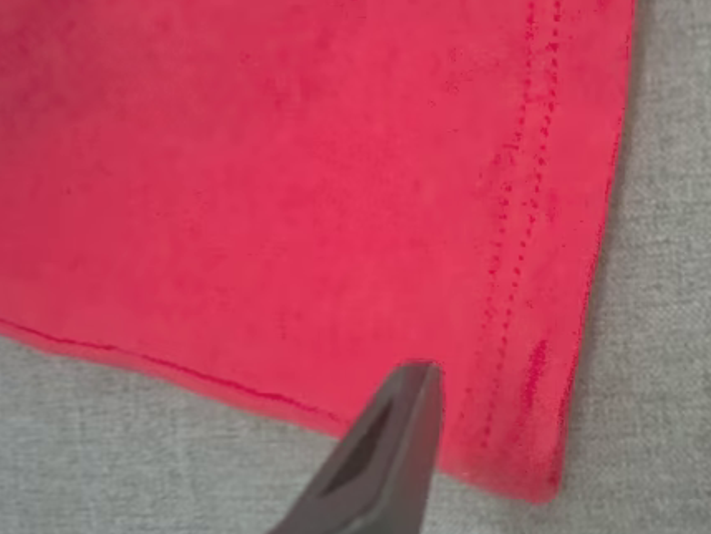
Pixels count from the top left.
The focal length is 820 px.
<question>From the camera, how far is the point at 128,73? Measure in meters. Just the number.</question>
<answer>0.187</answer>
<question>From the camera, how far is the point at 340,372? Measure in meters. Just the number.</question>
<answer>0.154</answer>
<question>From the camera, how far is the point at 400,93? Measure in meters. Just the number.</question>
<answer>0.161</answer>
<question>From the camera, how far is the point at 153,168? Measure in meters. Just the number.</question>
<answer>0.187</answer>
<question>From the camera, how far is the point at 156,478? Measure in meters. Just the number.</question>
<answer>0.175</answer>
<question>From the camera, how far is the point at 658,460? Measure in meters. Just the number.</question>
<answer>0.120</answer>
